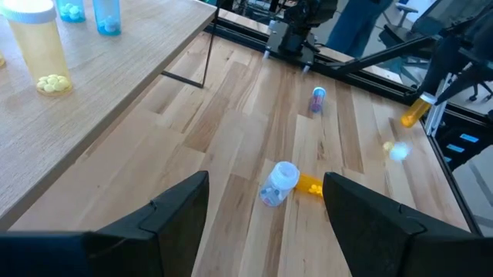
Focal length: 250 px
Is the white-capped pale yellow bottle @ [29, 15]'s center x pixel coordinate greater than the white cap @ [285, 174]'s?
No
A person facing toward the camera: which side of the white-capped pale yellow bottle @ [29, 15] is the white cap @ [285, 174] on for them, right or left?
Left
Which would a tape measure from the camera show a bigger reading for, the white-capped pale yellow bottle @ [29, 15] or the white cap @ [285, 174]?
The white cap
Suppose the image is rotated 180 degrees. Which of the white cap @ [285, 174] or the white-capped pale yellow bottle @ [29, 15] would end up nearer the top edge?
The white cap
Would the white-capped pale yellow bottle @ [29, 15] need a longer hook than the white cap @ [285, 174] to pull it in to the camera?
No
